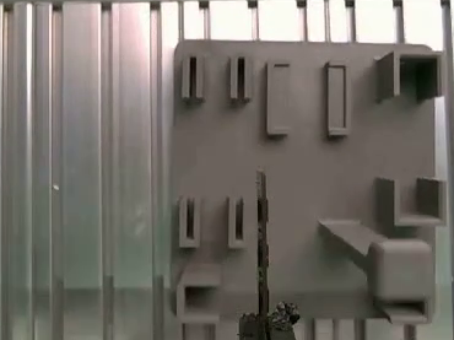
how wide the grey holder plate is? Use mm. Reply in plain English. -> Around 201 millimetres across.
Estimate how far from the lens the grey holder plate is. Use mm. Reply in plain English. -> Roughly 374 millimetres.
